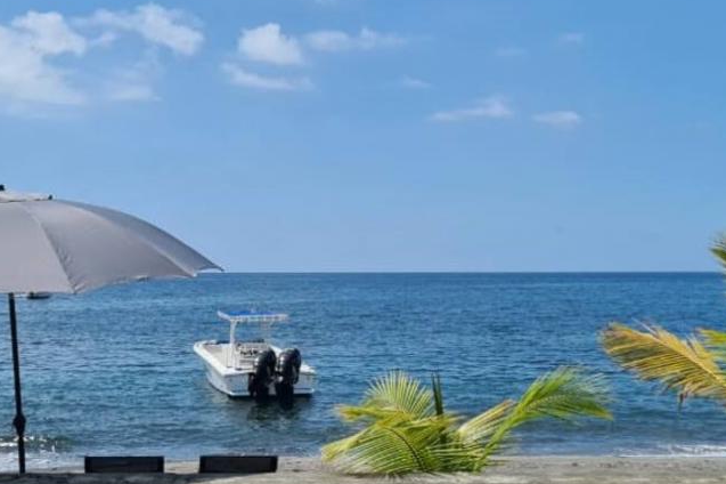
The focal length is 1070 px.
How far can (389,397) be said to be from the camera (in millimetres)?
6746

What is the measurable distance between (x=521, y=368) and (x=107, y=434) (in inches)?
827

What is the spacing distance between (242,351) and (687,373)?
2893cm

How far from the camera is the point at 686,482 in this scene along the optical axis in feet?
16.2

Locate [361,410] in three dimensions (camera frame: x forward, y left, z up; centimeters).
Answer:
(603, 1, -95)

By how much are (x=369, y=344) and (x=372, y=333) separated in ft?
25.3

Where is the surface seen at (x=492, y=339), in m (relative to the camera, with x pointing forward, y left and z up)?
(60.55, -7.37, -5.54)

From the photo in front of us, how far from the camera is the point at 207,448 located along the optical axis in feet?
82.2

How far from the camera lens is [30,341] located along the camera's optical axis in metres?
63.2

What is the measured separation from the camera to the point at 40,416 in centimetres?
3001

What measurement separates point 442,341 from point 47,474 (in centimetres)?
5519

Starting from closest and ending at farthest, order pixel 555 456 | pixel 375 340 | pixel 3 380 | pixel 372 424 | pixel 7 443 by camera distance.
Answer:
pixel 372 424 → pixel 555 456 → pixel 7 443 → pixel 3 380 → pixel 375 340

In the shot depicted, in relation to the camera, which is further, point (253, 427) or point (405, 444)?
point (253, 427)

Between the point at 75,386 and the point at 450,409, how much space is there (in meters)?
14.7

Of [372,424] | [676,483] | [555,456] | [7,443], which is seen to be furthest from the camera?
[7,443]

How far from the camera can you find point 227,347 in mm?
37110

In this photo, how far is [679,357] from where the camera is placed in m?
5.70

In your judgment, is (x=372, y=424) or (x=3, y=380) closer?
(x=372, y=424)

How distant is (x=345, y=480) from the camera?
514 centimetres

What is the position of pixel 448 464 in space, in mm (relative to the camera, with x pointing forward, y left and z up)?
(5819, -467, -1214)

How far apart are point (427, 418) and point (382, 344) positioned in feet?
173

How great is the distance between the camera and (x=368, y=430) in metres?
5.70
